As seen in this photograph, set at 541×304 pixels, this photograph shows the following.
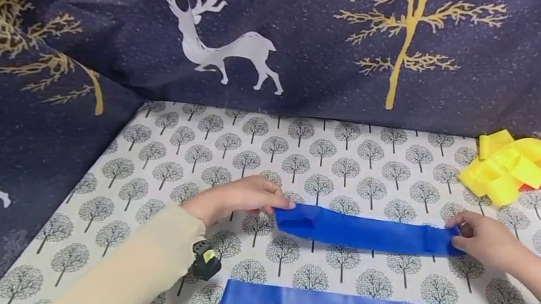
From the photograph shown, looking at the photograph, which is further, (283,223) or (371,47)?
(371,47)

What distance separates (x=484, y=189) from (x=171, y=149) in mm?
545

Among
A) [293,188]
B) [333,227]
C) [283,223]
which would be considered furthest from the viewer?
[293,188]

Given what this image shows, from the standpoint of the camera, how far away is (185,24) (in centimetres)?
51.9

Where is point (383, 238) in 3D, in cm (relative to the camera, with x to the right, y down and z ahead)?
(16.8, 14.4, 47.5)

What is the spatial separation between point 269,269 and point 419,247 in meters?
0.222

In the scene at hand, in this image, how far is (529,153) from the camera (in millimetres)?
515

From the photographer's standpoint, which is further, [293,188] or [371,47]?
[293,188]

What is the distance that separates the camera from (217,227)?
1.746ft

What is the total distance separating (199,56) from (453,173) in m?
0.464

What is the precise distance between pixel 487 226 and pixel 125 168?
58.6cm

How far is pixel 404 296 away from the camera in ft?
1.368

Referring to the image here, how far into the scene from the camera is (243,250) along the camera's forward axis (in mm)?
496

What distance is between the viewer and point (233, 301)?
444 mm

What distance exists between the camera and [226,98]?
0.679 metres

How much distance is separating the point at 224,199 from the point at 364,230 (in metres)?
0.219

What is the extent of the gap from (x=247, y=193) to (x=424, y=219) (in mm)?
278

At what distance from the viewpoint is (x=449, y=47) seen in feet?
1.427

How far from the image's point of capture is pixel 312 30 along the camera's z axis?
0.497 metres

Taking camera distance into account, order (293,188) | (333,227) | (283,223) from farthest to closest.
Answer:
(293,188) > (333,227) > (283,223)

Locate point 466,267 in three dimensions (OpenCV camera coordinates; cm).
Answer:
(27.7, 18.2, 43.0)

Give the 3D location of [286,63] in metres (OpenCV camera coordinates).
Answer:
(0.028, -0.157, 0.560)

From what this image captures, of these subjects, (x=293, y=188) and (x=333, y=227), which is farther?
(x=293, y=188)
